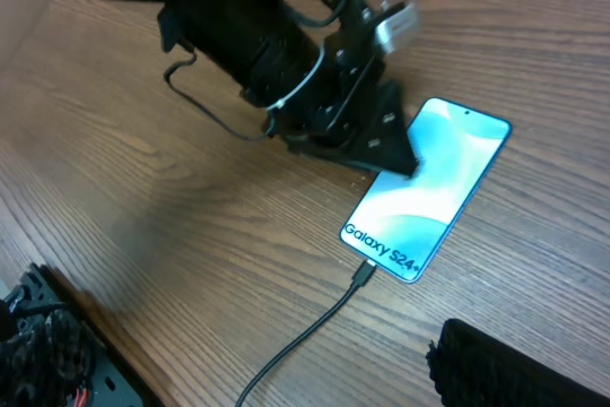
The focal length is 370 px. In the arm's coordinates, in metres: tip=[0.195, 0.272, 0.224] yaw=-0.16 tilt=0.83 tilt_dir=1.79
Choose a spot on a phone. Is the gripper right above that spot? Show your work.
Phone: pixel (399, 224)
Spot straight below the gripper: (370, 331)
Gap right in the image ≈ 0.033 m
Gap up in the image ≈ 0.086 m
Image right, in the arm's axes = (cos(yaw), sin(yaw)) = (cos(-0.16), sin(-0.16)) = (0.987, -0.159)
Image up, in the arm's axes = (-sin(yaw), cos(yaw)) = (0.159, 0.987)
Move = gap right * image right + gap up * image up = 0.033 * (0.987, -0.159) + 0.086 * (0.159, 0.987) = (0.046, 0.080) m
Target = tip + move = (0.195, 0.272) + (0.046, 0.080) = (0.241, 0.352) m
Distance to move = sqrt(0.046^2 + 0.080^2) = 0.092 m
Lined up (within 0.02 m)? 0.092 >= 0.02, so no
